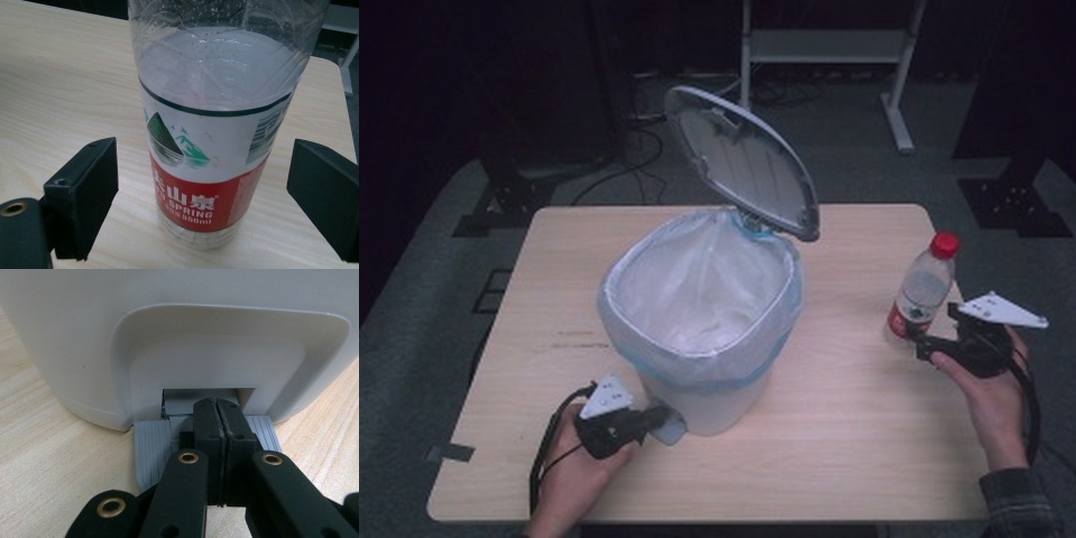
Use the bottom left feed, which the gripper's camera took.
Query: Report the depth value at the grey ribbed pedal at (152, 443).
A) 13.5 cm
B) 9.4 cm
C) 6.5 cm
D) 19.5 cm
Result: B) 9.4 cm
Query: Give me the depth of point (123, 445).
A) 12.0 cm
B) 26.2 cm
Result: A) 12.0 cm
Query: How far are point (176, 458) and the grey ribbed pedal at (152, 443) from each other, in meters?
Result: 0.025 m
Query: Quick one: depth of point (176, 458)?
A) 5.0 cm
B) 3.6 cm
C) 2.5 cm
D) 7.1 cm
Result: D) 7.1 cm
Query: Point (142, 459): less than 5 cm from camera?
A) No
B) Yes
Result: A) No
